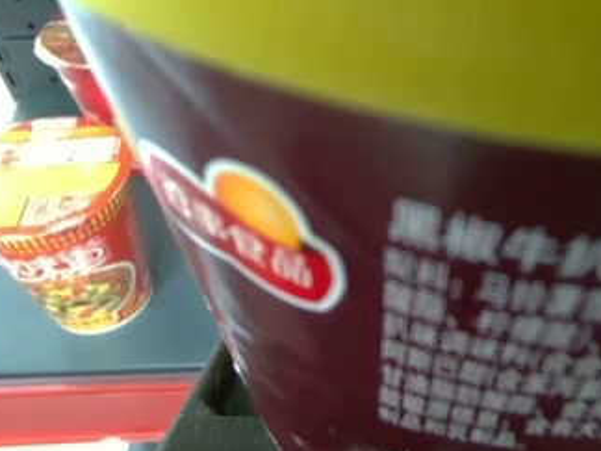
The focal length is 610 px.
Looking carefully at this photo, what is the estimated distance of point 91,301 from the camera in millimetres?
355

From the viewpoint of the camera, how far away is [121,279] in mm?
358

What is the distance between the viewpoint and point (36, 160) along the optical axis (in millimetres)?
336

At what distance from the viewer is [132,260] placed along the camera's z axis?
0.360 m

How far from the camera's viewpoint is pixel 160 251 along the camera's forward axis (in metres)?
0.424

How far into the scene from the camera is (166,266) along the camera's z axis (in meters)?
0.415

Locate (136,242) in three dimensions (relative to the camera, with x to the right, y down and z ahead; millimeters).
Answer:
(-89, 10, 357)

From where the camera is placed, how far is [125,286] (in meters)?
0.363

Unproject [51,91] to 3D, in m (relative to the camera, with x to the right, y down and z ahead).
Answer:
(-0.204, -0.110, 0.557)

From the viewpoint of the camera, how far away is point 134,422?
1.205ft

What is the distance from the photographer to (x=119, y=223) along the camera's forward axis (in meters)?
0.334

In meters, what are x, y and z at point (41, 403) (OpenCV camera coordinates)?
(-0.144, 0.101, 0.365)

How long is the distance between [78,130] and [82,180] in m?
0.042
